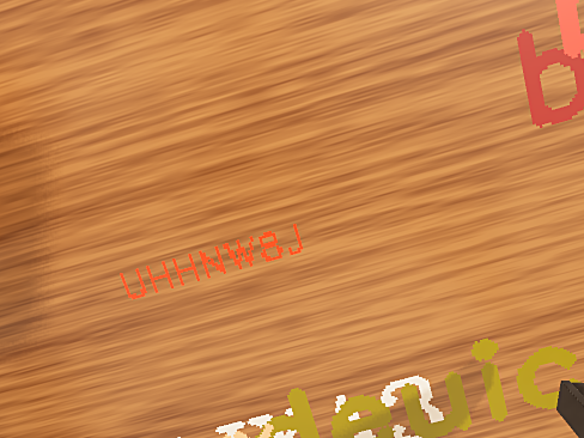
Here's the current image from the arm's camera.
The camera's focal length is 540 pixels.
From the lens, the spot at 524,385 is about 4 in away.
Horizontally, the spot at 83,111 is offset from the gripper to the left.
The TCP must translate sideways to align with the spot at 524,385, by 2 in right.
